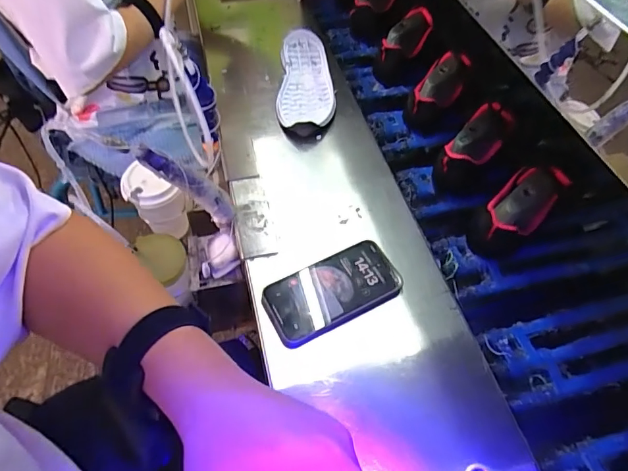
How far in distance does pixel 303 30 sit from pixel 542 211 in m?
0.560

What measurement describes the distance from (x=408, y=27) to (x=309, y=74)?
8.20 inches

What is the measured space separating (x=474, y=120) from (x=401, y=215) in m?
0.190

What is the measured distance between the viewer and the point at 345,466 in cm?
25.1

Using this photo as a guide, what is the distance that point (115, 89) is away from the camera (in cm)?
77.3

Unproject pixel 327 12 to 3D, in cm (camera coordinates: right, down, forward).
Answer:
(3.1, -52.7, 100.8)

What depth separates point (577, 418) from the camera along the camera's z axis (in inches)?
21.33

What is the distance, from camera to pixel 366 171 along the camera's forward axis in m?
0.687

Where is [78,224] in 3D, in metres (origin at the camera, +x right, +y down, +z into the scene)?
(-0.191, -0.010, 0.360)

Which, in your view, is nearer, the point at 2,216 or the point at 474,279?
the point at 2,216

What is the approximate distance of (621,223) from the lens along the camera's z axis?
687 mm

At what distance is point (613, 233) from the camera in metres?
0.680

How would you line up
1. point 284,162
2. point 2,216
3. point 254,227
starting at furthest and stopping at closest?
1. point 284,162
2. point 254,227
3. point 2,216

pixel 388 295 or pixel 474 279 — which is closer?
pixel 388 295

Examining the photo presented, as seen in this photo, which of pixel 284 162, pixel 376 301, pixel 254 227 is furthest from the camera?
pixel 284 162

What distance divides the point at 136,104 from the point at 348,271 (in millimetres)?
523

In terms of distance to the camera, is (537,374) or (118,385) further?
(537,374)

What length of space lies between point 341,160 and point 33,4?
18.27 inches

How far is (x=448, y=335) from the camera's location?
544 millimetres

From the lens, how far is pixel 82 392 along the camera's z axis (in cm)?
58.9

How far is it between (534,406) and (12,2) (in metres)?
0.827

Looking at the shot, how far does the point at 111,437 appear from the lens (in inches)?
22.47

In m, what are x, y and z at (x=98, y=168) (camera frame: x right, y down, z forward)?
(-0.414, -0.132, 0.846)
